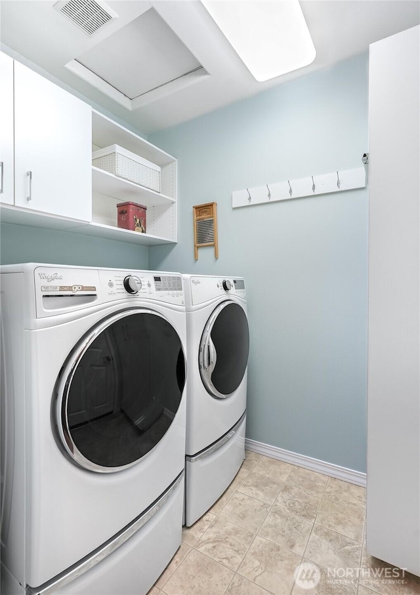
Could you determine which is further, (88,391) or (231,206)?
(231,206)

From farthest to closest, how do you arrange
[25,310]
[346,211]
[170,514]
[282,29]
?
[346,211], [282,29], [170,514], [25,310]

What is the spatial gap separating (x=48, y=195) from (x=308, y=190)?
5.03ft

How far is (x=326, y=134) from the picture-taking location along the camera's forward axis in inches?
77.1

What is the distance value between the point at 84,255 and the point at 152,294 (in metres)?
1.23

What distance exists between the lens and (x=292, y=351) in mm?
2100

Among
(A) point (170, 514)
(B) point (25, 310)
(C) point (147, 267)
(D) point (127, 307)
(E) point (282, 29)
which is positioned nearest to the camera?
(B) point (25, 310)

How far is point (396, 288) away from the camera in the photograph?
46.3 inches

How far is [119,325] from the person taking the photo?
1048 millimetres

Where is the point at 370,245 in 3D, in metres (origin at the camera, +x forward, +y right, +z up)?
(1.22, 0.64, 0.21)

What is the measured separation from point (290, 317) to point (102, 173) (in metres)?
1.53

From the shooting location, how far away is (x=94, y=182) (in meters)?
2.09

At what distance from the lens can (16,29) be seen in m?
1.58

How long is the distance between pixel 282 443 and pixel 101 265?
185 centimetres

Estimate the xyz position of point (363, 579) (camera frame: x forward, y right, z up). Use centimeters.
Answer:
(126, 63, -116)

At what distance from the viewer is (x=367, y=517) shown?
125 centimetres

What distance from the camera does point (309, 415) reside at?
2.04m

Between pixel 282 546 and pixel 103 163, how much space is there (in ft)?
7.82

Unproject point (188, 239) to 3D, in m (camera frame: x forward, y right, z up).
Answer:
(2.54, -0.18, 0.48)

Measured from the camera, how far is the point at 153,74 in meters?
2.04

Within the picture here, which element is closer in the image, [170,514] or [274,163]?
[170,514]

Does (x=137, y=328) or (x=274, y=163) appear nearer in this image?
(x=137, y=328)

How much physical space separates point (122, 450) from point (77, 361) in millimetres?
375
